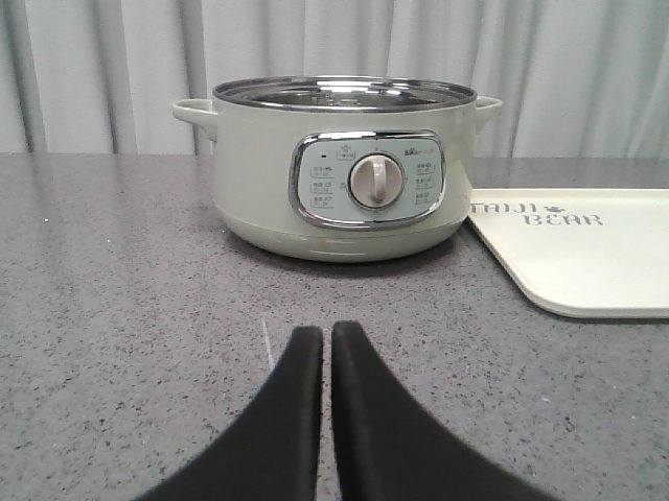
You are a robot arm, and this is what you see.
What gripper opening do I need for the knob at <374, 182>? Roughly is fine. 4 centimeters
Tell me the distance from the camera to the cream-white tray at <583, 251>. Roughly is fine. 46 centimeters
